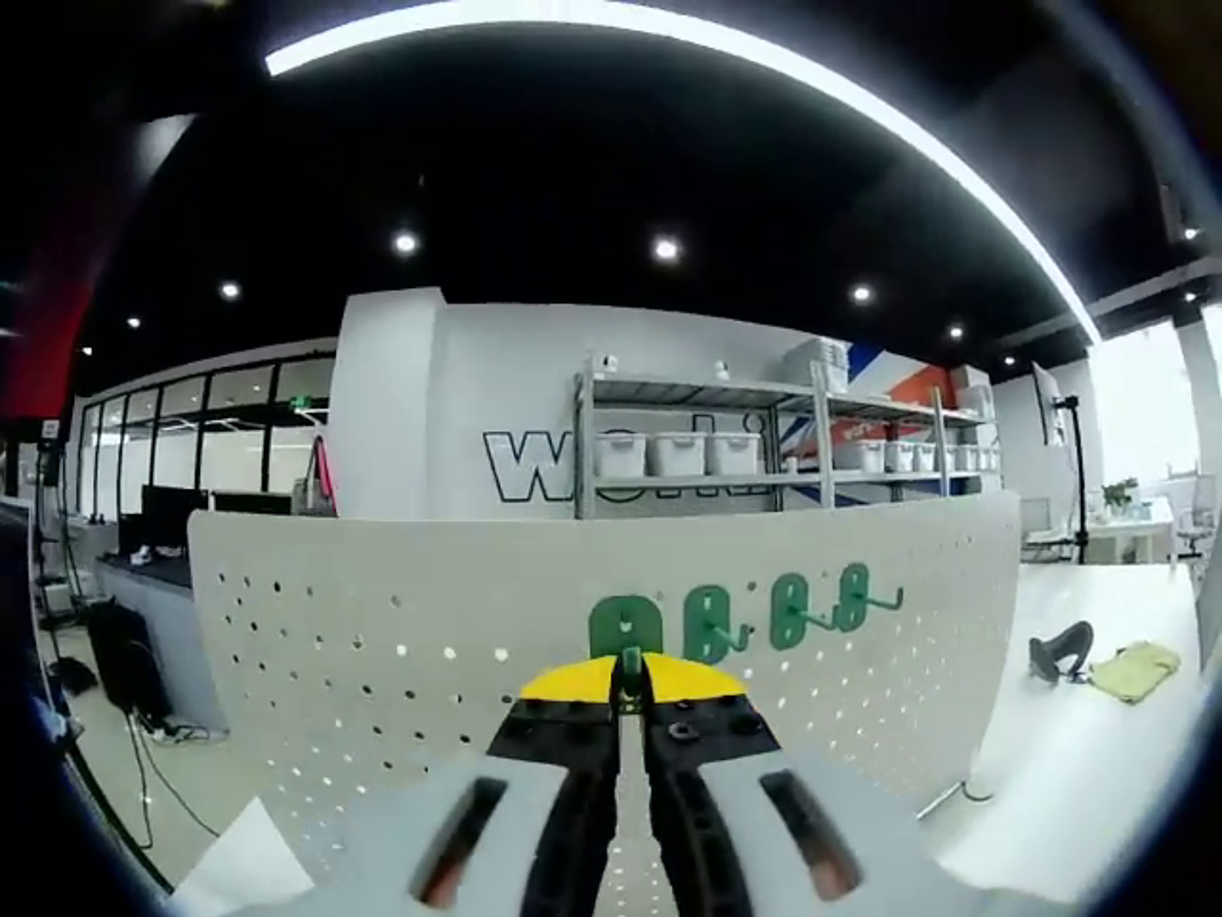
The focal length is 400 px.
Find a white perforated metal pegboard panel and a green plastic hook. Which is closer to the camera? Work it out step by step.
White perforated metal pegboard panel: pixel (382, 612), depth ≈ 16.3 cm
Green plastic hook: pixel (627, 625), depth ≈ 12.3 cm
Depths: 12.3 < 16.3
Closer to the camera: green plastic hook
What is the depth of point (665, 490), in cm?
271.9
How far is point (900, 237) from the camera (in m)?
2.061
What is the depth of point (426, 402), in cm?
222.7
